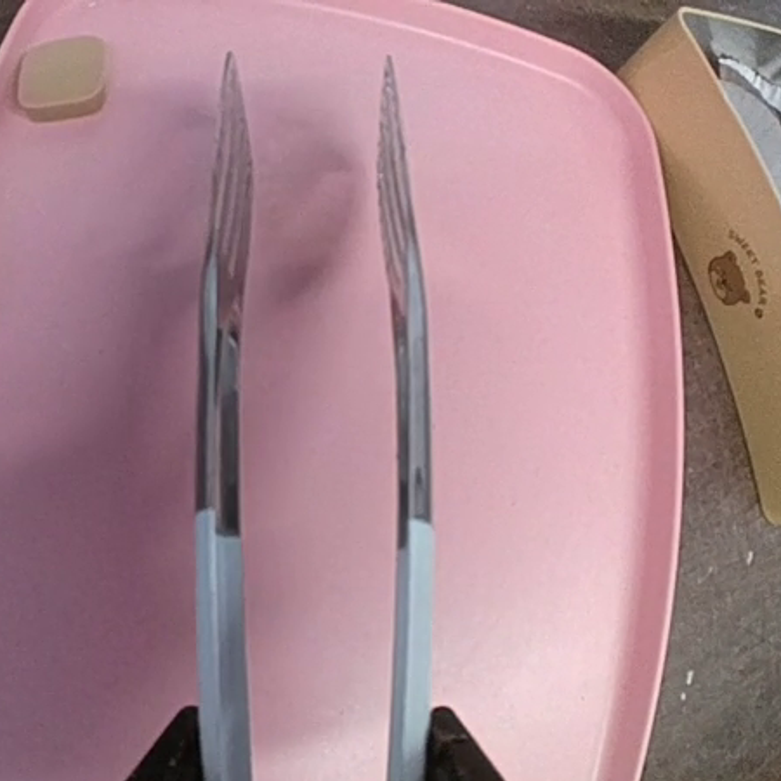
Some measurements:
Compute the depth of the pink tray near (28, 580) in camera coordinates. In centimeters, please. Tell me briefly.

I'd say 13 centimeters.

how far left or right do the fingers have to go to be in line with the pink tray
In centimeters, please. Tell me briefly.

My estimate is 7 centimeters left.

